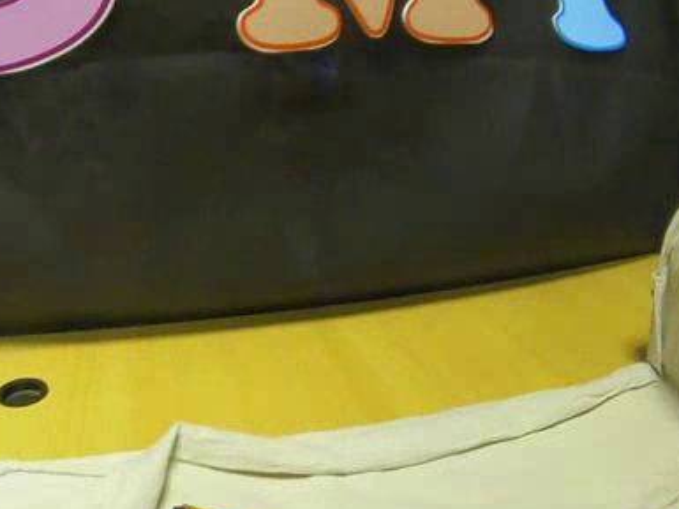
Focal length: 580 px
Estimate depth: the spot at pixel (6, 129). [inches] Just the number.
17.7

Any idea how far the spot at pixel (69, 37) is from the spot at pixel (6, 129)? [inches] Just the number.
4.7

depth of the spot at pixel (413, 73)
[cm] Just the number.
59.0

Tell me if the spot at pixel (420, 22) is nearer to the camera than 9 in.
No

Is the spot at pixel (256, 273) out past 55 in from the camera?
No

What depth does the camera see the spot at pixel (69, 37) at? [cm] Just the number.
43.7

